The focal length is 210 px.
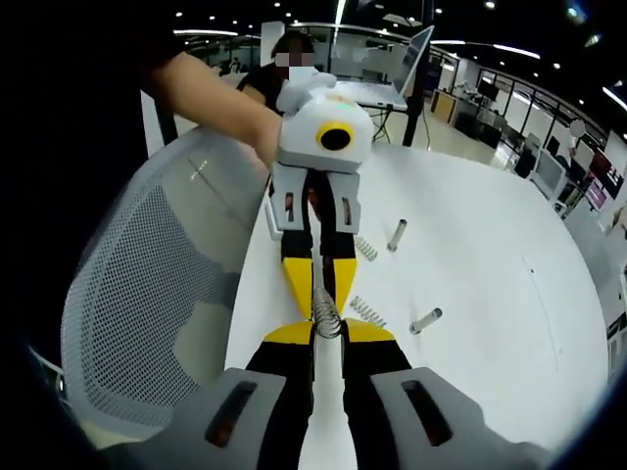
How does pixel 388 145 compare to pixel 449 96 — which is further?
pixel 449 96

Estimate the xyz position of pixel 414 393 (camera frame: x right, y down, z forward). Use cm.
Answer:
(3.0, 5.2, 4.7)

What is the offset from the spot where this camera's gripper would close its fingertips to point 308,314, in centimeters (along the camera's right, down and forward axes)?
(-1.4, 0.0, 2.1)

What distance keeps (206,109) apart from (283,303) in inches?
10.65

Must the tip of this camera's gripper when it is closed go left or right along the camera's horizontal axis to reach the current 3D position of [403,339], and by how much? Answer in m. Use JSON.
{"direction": "right", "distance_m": 0.095}

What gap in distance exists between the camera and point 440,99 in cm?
362.1

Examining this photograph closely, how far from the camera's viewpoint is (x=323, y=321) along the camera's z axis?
0.398 ft

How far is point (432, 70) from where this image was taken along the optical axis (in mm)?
3754

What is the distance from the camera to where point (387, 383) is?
50 mm

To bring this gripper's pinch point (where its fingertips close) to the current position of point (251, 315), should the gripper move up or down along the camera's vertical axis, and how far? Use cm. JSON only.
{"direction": "down", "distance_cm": 4.1}

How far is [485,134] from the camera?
11.180ft

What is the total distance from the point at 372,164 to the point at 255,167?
0.285 m

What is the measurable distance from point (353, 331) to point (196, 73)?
343mm

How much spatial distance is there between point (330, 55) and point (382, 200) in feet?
18.588

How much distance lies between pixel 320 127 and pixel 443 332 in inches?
10.86

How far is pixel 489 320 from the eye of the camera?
22.1cm

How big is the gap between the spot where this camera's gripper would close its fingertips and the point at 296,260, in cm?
5.4

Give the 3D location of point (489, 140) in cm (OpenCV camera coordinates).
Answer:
(396.5, -215.3, 337.8)

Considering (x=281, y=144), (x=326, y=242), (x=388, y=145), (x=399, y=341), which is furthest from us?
(x=388, y=145)

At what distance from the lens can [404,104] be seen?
427mm

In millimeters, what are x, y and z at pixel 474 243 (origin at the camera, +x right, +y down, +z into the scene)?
(299, 24, 329)

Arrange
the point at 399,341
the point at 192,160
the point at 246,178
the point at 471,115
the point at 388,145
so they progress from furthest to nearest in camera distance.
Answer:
the point at 471,115 > the point at 388,145 > the point at 246,178 > the point at 192,160 > the point at 399,341

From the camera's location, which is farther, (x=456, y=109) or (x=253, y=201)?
(x=456, y=109)

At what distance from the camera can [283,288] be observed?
0.259 meters

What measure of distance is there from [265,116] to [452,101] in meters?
5.262

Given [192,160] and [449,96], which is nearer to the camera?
[192,160]

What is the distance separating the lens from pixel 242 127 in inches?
8.42
